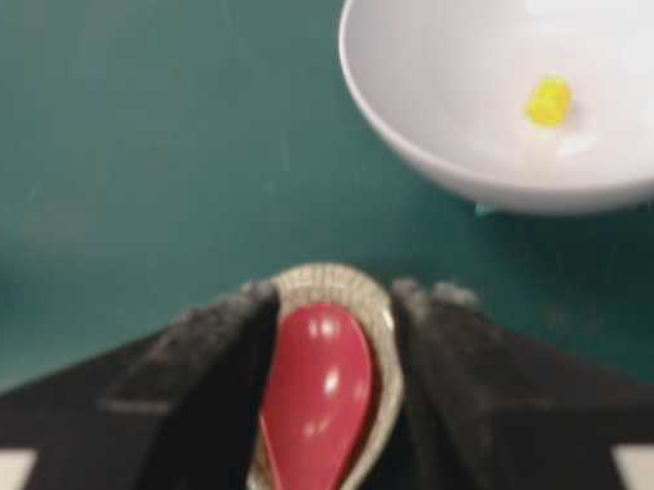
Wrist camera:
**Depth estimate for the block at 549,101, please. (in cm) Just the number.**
31.0

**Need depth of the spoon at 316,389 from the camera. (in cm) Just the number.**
26.5

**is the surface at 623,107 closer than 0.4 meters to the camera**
yep

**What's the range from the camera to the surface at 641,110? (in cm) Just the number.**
31.2

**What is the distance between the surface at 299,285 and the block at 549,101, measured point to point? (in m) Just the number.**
0.118

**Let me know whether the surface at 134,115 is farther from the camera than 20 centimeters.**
yep

